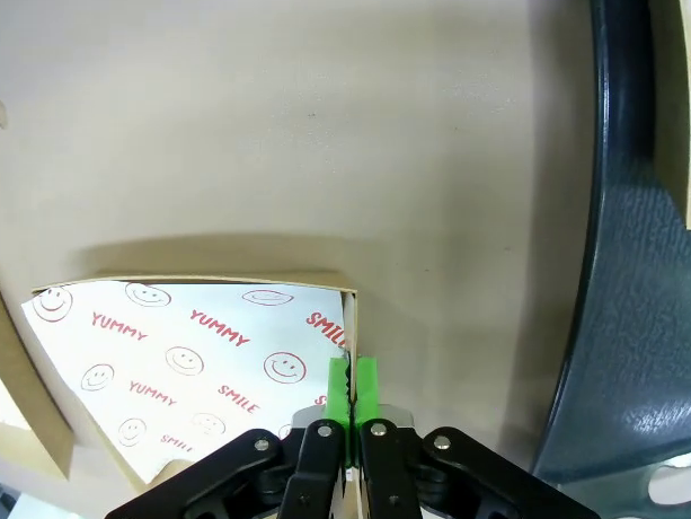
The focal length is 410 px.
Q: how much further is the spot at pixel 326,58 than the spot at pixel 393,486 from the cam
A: About 3 centimeters.
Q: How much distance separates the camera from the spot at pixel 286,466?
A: About 9 centimeters.
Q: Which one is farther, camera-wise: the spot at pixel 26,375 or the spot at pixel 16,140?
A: The spot at pixel 26,375.
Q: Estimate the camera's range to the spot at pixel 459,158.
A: About 12 centimeters.
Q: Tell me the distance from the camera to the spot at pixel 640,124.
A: About 10 centimeters.
